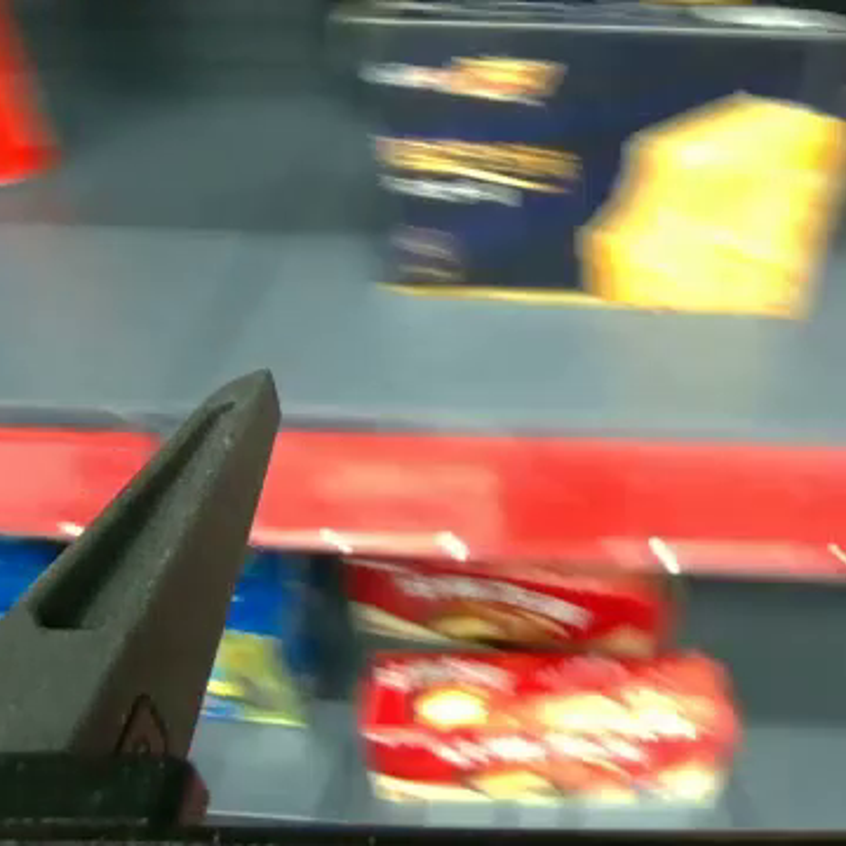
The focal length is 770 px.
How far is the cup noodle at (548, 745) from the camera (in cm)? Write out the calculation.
True size ≈ 10.3 cm
Opposite edges: (548, 654), (548, 802)
Apparent size = 802 − 654 = 148 px
Depth = focal length × true size ÷ apparent size = 770 × 10.3 ÷ 148 = 53.6 cm
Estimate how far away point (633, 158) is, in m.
0.281
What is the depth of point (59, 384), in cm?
28.8
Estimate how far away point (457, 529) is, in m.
0.291
